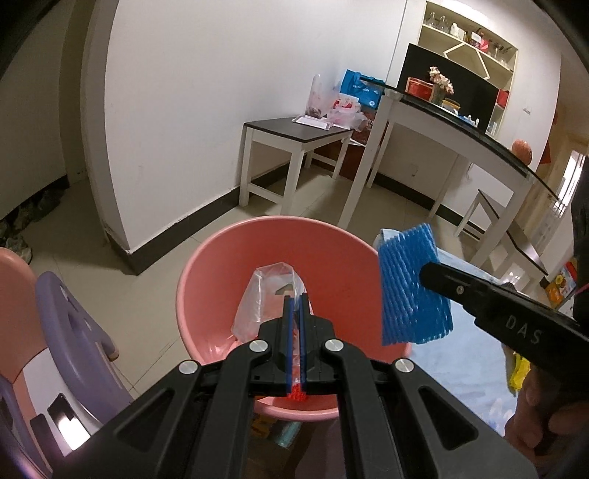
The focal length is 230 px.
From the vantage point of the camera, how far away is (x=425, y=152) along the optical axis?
5.057ft

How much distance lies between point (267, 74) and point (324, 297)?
3.390 feet

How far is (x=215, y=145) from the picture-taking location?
829mm

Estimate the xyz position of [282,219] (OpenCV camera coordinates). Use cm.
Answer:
(-1.6, -2.8, 27.3)

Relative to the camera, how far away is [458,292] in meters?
0.11

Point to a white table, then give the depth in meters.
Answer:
[442, 129], 0.554 meters

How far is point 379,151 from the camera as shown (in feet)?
5.19

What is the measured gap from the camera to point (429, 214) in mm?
1653

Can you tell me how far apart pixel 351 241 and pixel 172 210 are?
2.467 feet

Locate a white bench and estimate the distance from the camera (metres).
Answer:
(295,147), 0.875 metres

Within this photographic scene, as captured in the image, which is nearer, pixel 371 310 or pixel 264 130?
pixel 371 310

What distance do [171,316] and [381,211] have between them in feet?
4.62

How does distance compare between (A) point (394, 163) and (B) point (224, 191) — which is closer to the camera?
(B) point (224, 191)

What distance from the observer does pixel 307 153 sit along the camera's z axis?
1.75 m

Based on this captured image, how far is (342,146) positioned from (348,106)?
352 millimetres

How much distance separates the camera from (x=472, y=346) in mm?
214

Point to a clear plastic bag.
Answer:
(265, 299)

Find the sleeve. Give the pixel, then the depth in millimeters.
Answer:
(412,284), 147 millimeters

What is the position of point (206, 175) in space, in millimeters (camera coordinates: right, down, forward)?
(-373, -282, 866)

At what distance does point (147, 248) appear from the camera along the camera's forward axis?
2.332 ft

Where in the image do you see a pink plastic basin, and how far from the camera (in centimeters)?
(221, 280), 24.3 centimeters

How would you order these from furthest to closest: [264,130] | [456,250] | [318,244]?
1. [456,250]
2. [264,130]
3. [318,244]
